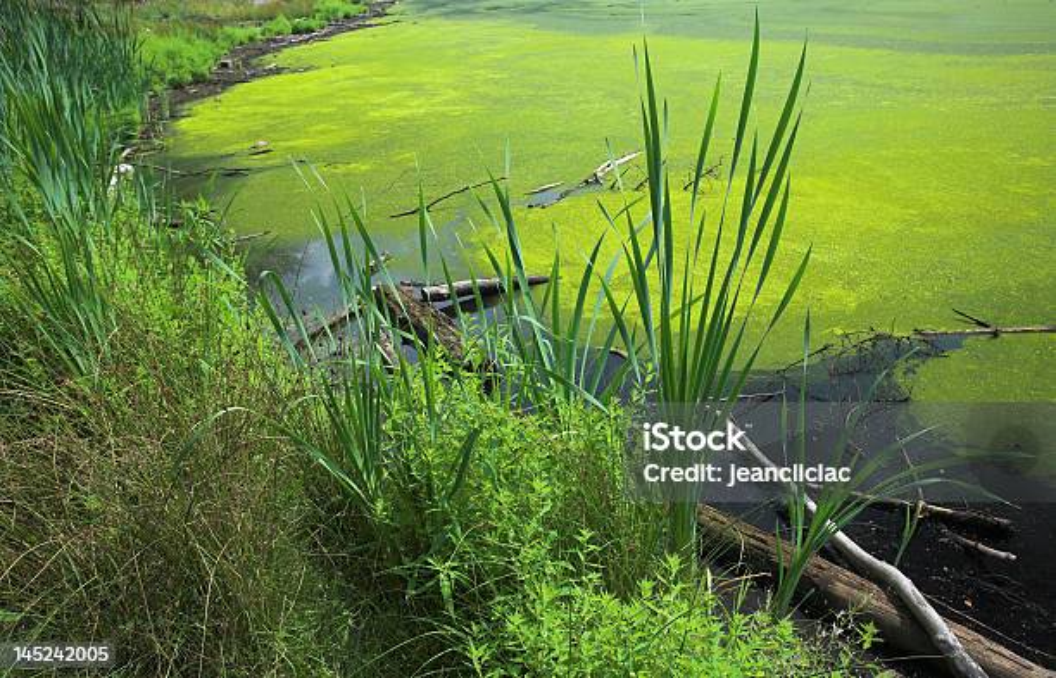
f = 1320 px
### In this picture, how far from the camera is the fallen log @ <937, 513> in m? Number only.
4.97

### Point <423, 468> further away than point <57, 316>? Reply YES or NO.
NO

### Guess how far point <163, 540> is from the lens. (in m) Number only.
3.94

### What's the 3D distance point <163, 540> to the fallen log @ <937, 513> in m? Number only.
2.83

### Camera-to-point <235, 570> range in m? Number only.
3.92

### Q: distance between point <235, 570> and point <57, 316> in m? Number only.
1.42

